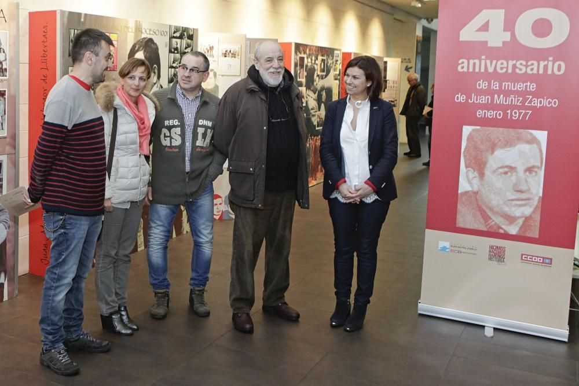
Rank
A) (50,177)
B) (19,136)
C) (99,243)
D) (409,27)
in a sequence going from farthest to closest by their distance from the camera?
1. (409,27)
2. (19,136)
3. (99,243)
4. (50,177)

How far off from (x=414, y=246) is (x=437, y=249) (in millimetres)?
1821

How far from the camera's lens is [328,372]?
3.15 metres

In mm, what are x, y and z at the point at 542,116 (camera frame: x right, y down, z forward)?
(1406, -428, 3531)

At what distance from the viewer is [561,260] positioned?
3592mm

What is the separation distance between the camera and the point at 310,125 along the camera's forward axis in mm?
8336

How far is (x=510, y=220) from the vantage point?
3.69 m

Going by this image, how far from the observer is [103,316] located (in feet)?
11.6

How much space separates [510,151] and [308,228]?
2.90m

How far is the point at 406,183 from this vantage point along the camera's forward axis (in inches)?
368

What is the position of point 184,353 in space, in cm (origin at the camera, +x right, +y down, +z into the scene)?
(-55, 84, 333)

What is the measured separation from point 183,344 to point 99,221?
84cm

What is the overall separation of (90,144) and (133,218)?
722mm

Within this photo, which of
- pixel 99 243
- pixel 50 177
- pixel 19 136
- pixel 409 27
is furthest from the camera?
pixel 409 27

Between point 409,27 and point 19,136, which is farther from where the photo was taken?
point 409,27

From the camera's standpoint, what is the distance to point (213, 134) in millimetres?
3725

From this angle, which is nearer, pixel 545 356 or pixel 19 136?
pixel 545 356

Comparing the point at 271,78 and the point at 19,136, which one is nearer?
the point at 271,78

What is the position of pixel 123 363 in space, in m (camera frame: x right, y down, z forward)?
(-0.84, 0.85, 3.19)

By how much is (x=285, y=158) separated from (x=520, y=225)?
1.42 meters

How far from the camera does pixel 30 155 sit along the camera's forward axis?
4.52 m

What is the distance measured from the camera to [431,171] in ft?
12.7

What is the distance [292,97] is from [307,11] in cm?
722
